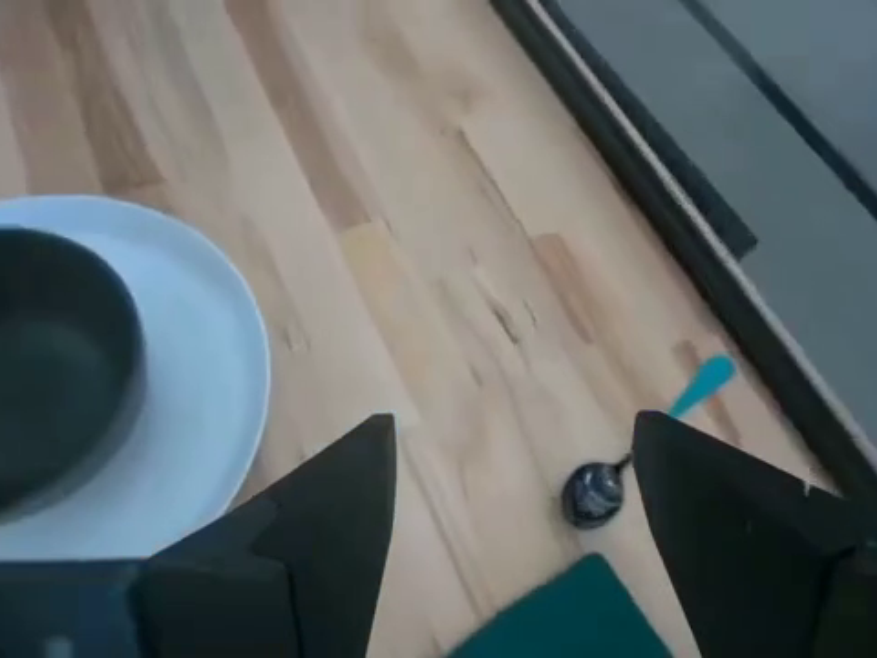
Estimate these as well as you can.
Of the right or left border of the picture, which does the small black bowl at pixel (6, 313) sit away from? Right
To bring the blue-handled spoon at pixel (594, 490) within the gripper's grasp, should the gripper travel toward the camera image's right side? Yes
